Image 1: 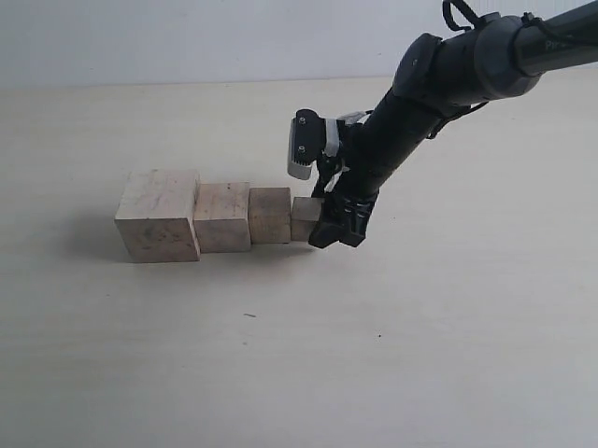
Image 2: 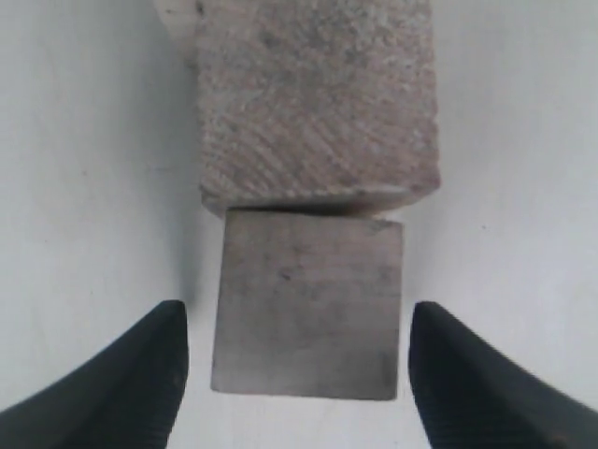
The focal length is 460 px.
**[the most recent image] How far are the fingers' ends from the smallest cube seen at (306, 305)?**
29 mm.

